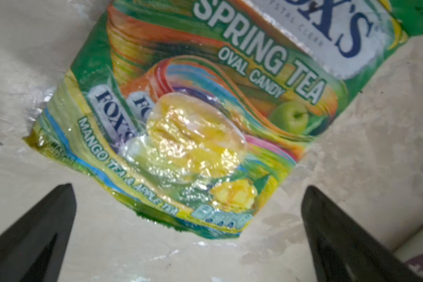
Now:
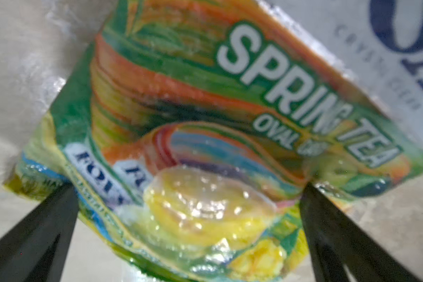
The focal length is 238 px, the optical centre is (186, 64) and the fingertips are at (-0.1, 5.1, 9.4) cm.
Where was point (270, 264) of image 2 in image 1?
[244, 199]
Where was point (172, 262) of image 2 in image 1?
[165, 191]
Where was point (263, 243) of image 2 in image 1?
[240, 181]
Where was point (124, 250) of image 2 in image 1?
[125, 197]
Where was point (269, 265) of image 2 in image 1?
[243, 200]
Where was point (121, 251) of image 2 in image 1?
[122, 198]
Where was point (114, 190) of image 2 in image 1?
[124, 124]
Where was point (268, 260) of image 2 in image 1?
[242, 195]
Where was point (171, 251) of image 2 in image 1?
[166, 178]
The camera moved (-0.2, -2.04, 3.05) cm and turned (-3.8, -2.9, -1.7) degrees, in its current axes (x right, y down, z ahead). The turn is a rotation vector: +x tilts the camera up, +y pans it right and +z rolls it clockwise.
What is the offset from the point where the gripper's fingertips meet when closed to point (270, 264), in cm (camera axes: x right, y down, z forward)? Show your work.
Match in image 1: (244, 199)
Lens distortion: small
With the camera's turn undone = (244, 199) rotated by (3.8, 2.9, 1.7) degrees = (251, 182)
Parallax in y = 182 - 264 = -82 px
Pixels from centre = 182 - 64 = 118 px
Depth = (focal length * move down - pixels from centre * move ahead) / parallax = (238 * (-2.04) - 118 * 3.05) / (-82) = (-485.52 - 359.9) / (-82) = -845.42 / (-82) = 10.3 cm
Right of the camera ~ 3.7 cm
Down from the camera ~ 8.2 cm
From the fingertips = (right, down, depth) - fingertips = (3.7, 8.2, 10.3) - (-0.1, 5.1, 9.4) = (3.8, 3.1, 0.9) cm
Would closing now pinch that exact spot? no
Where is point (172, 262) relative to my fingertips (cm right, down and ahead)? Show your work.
Match in image 1: (165, 191)
Lens distortion: small
With the camera's turn undone = (165, 191) rotated by (3.8, 2.9, 1.7) degrees = (174, 171)
Parallax in y = 171 - 262 = -91 px
Pixels from centre = 171 - 64 = 107 px
Depth = (focal length * move down - pixels from centre * move ahead) / parallax = (238 * (-2.04) - 107 * 3.05) / (-91) = (-485.52 - 326.35) / (-91) = -811.87 / (-91) = 8.9 cm
Right of the camera ~ -0.5 cm
Down from the camera ~ 7.0 cm
From the fingertips = (right, down, depth) - fingertips = (-0.5, 7.0, 8.9) - (-0.1, 5.1, 9.4) = (-0.4, 1.9, -0.5) cm
Would closing now pinch that exact spot? maybe
